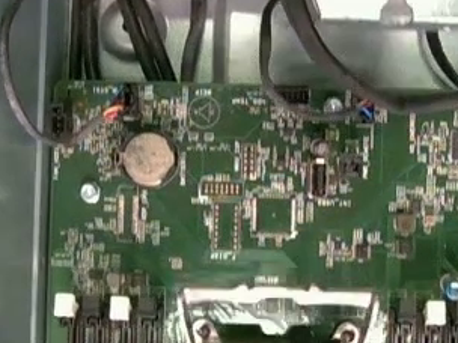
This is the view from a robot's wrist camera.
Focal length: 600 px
Prompt: which way must the round coin battery travel sideways to end up centred in the photo?
(A) right (B) left
Response: A

Prompt: Is the round coin battery narrower than a width of 0.04 metres?
(A) No (B) Yes
Response: B

